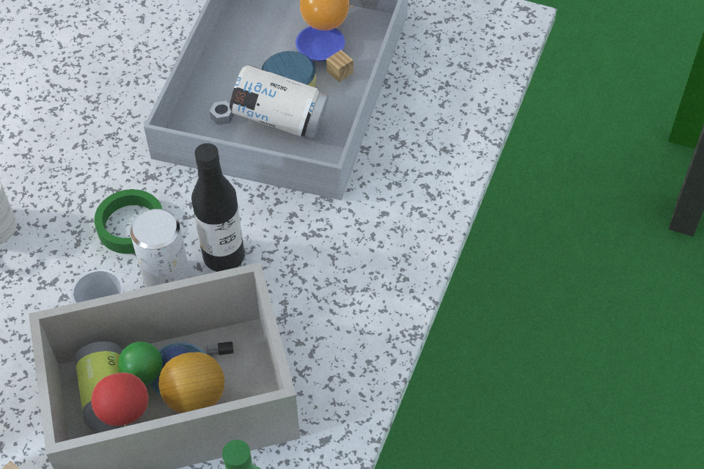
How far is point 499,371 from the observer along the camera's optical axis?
2.32 m

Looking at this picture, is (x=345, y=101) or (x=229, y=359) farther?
(x=345, y=101)

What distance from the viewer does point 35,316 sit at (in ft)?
4.92

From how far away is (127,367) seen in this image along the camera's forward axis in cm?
150.3

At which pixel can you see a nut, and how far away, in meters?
(220,108), 1.843 meters

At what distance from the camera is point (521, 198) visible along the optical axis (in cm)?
256.8

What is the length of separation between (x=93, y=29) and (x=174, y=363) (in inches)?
28.29

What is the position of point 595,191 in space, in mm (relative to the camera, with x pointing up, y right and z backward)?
(93, 529, -2578)

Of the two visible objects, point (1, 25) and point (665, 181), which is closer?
point (1, 25)

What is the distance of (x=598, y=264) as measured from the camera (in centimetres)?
246.7

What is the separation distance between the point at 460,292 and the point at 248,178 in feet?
2.58

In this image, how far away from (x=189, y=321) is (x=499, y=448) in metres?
0.86

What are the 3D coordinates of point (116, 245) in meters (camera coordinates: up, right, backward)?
(-0.016, -0.334, -1.685)

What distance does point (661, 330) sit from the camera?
7.793 feet

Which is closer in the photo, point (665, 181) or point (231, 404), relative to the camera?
point (231, 404)

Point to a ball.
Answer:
[141,361]

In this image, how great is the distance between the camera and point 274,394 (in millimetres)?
1432

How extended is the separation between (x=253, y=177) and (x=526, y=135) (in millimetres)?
1063

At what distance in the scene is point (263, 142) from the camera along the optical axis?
181.3 centimetres
